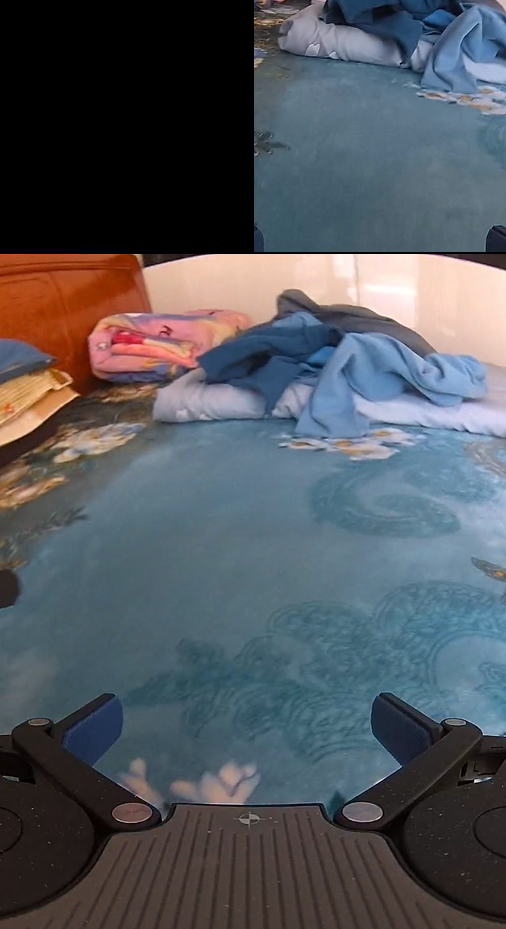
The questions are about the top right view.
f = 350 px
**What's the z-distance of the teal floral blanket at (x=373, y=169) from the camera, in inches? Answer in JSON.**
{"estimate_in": 13.8}

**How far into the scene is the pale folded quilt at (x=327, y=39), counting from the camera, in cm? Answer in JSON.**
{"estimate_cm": 64.6}

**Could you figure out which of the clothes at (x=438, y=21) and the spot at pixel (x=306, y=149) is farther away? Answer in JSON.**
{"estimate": "clothes at (x=438, y=21)"}

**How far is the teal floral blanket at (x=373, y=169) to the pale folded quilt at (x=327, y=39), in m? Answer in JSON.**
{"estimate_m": 0.375}

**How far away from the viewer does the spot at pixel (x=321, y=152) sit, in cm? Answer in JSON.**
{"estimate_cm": 36.2}

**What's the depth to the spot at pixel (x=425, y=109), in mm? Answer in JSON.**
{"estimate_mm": 531}

